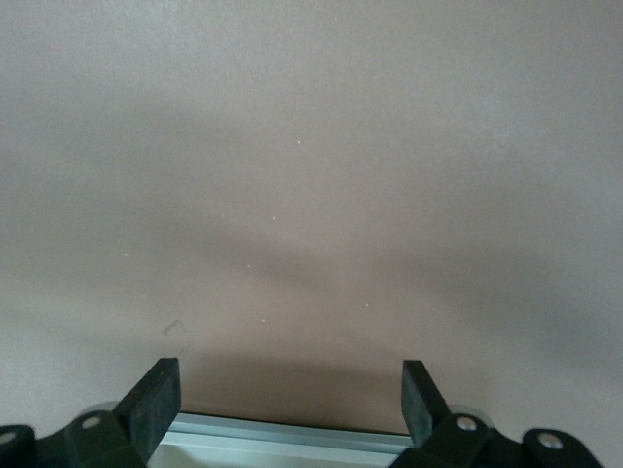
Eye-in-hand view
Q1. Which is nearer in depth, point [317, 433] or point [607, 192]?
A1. Point [607, 192]

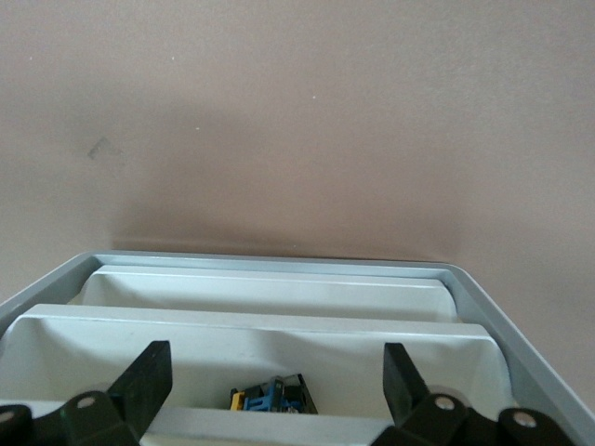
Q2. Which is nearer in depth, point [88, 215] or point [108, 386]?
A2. Point [108, 386]

